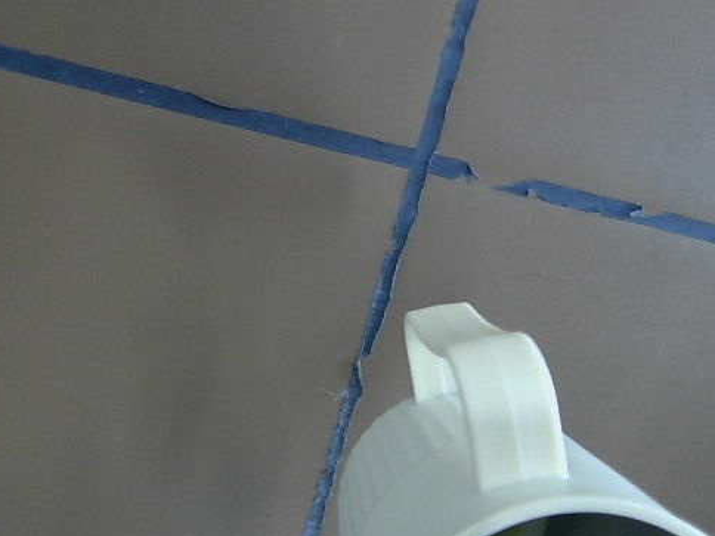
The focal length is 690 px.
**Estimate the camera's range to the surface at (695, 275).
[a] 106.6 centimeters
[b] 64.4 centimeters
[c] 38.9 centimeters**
[c]

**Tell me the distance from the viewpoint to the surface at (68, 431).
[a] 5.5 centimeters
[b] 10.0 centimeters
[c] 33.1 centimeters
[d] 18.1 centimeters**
[c]

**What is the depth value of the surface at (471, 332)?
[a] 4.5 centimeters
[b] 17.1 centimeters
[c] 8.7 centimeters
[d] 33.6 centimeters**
[b]

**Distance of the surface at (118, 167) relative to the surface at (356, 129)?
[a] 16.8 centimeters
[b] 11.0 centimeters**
[b]

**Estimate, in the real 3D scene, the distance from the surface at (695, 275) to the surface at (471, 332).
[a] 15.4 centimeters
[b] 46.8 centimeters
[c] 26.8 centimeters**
[c]

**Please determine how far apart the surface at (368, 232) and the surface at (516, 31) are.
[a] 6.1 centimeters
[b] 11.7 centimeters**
[b]

